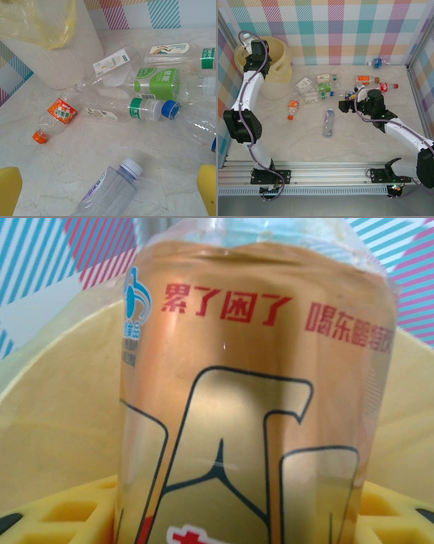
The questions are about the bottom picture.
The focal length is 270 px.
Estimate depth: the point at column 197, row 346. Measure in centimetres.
Around 5.5 cm

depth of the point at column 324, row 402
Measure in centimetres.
Around 5.2 cm

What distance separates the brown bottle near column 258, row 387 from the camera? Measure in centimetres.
Around 5.2 cm

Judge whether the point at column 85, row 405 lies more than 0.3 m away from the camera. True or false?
False

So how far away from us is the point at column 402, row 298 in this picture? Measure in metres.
Around 0.239 m

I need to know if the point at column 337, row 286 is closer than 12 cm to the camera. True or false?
True

